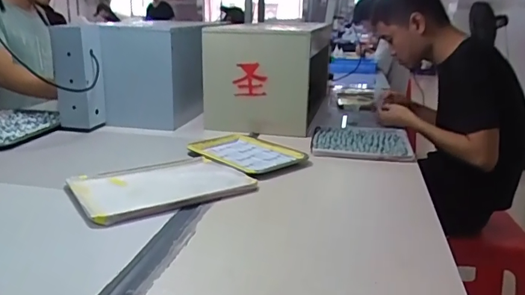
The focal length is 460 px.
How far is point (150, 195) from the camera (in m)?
0.857
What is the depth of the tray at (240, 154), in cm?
106.2
